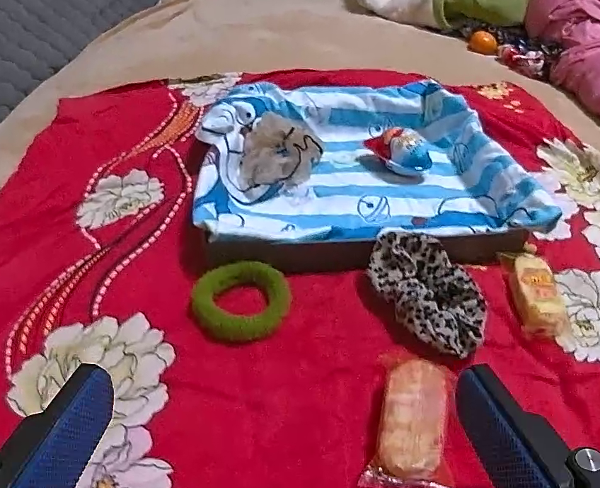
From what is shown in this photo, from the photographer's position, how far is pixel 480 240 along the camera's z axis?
1.230 feet

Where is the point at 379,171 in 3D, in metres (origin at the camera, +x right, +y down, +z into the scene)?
(0.089, -0.081, 0.481)

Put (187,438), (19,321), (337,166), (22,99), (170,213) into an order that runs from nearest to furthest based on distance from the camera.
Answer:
(187,438)
(19,321)
(170,213)
(337,166)
(22,99)

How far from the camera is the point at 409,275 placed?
336 mm

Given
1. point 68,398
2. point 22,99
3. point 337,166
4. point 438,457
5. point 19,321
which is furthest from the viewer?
point 22,99

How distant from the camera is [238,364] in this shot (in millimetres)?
303

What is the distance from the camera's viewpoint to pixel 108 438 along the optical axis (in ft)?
0.811

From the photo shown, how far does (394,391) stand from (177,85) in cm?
58.4

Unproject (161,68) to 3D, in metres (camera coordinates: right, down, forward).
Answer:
(-0.254, -0.325, 0.735)

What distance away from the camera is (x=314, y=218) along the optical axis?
16.91 inches

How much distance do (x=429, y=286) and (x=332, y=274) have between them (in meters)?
0.085

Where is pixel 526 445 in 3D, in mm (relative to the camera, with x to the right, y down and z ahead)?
(47, 42, 75)

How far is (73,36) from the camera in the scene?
0.893m

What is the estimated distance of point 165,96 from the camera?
631 millimetres

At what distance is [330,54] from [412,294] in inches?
24.70

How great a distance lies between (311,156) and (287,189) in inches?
2.06

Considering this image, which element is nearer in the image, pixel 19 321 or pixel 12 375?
pixel 12 375

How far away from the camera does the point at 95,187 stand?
0.434 meters

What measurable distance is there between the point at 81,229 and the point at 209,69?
43.8 centimetres

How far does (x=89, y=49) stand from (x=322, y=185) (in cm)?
78.9

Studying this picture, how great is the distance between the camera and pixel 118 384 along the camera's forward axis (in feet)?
0.924

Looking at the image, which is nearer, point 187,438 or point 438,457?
point 438,457

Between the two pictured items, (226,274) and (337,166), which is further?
(337,166)
